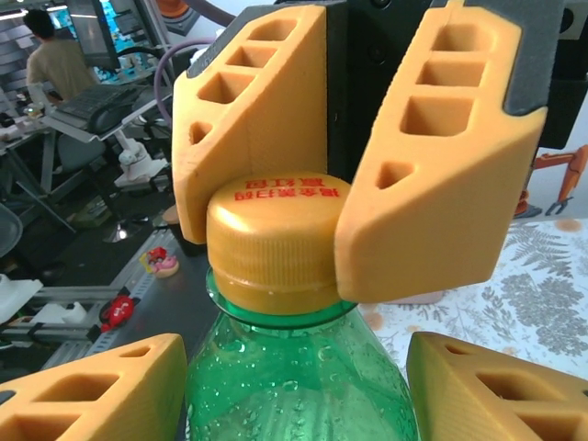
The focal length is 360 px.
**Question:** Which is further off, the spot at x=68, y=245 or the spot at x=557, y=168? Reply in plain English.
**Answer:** My answer is the spot at x=68, y=245.

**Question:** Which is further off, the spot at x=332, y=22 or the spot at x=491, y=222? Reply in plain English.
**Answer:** My answer is the spot at x=332, y=22.

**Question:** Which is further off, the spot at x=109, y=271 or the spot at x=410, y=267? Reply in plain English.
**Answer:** My answer is the spot at x=109, y=271.

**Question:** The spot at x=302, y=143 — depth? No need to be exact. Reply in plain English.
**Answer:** Roughly 0.09m.

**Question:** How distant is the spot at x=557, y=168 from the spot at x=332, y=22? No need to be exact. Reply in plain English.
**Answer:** ~0.79m

